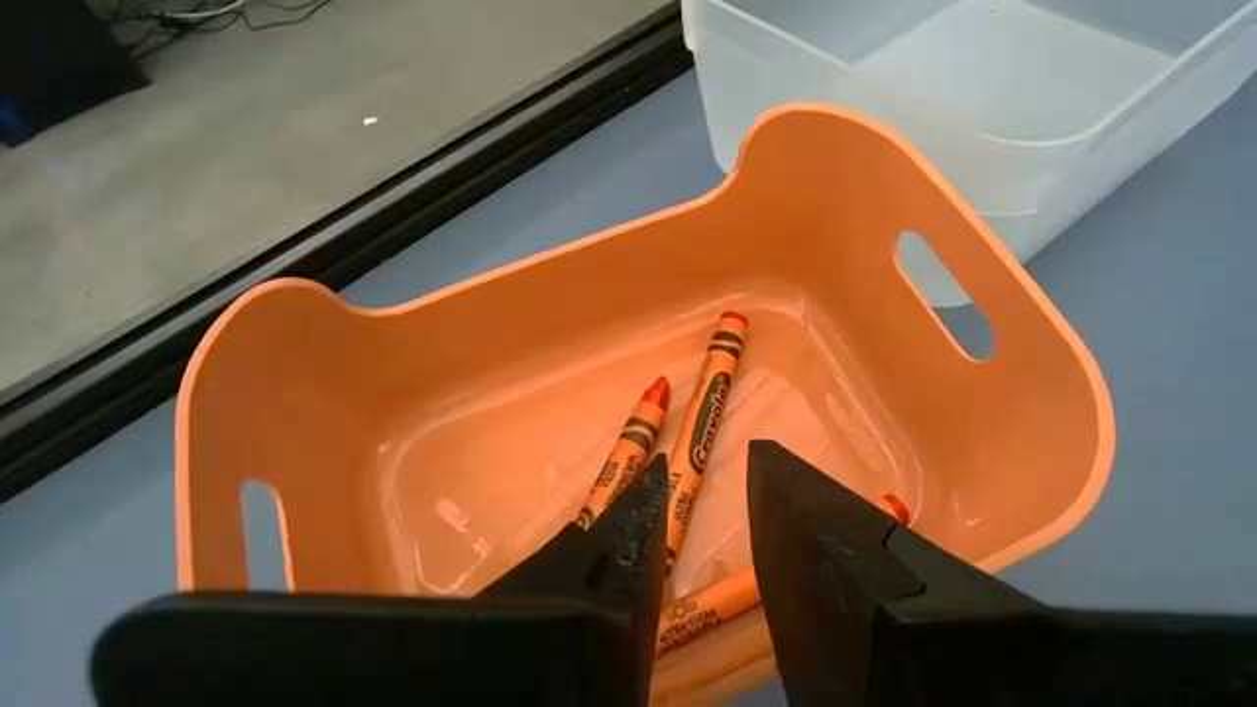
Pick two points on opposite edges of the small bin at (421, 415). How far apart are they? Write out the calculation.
Physical size ≈ 16.1 cm
Edges: (181, 391), (1066, 325)
Apparent size = √((1066 − 181)² + (391 − 325)²) = 887 px
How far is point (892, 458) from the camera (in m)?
0.162
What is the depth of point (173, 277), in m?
1.478
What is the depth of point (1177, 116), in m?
0.178
